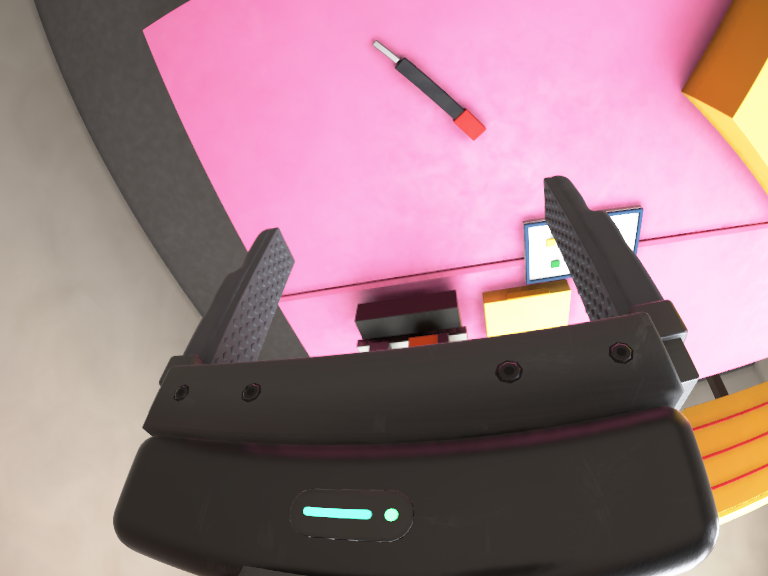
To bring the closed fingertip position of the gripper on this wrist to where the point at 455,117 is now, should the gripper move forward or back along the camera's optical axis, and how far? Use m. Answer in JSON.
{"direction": "forward", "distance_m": 0.364}

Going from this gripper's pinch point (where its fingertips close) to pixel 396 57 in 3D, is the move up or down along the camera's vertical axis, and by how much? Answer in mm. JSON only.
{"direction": "up", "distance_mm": 298}

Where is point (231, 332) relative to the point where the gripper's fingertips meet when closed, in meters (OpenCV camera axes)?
(-0.060, 0.042, -0.036)

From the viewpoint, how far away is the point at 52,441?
950 mm

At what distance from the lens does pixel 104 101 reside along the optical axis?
1180 millimetres

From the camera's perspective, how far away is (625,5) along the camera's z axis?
36.4cm

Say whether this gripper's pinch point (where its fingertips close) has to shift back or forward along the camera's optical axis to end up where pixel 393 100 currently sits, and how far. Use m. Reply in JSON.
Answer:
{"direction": "forward", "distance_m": 0.366}

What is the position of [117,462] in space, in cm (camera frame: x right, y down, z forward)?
(-115.3, 75.5, 123.0)

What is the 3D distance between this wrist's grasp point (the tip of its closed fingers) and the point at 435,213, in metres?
0.507

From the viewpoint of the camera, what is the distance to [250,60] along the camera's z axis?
0.480 meters

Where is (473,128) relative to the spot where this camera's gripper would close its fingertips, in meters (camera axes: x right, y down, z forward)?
(0.123, -0.211, 0.369)

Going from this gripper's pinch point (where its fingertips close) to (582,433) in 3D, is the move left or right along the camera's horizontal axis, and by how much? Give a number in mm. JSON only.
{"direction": "right", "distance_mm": 19}

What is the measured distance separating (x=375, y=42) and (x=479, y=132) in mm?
203

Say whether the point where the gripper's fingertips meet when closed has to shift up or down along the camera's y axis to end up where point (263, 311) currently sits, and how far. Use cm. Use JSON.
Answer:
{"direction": "down", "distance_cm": 3.6}

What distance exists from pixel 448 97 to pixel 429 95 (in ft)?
0.091

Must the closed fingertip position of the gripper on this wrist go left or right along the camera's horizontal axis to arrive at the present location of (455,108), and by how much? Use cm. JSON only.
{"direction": "right", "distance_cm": 9.5}

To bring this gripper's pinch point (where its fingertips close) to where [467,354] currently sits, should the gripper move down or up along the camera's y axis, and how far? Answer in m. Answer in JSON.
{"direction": "down", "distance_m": 0.039}

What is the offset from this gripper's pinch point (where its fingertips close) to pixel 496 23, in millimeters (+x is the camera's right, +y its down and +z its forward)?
(147, -343, 272)

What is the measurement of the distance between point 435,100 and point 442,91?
0.017 metres

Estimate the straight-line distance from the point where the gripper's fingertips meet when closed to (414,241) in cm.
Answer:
53.8
